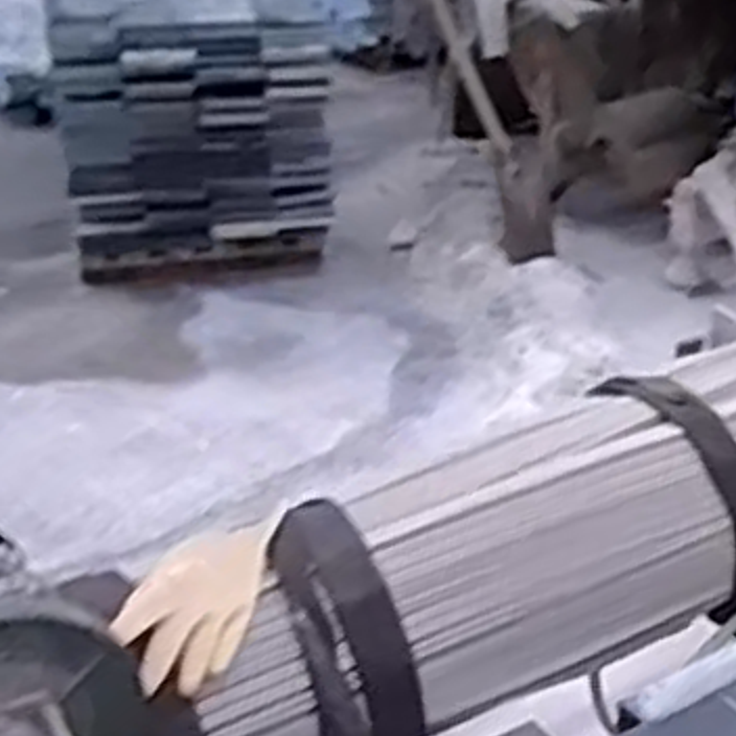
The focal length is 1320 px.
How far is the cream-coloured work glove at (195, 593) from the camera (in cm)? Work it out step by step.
Endpoints: (275, 511), (152, 696)
True size ≈ 18.7 cm
Apparent size = sqrt((275 - 152)^2 + (696 - 511)^2) = 222 px
Distance from the camera = focal length * true size / apparent size = 1320 * 18.7 / 222 = 111.2 cm
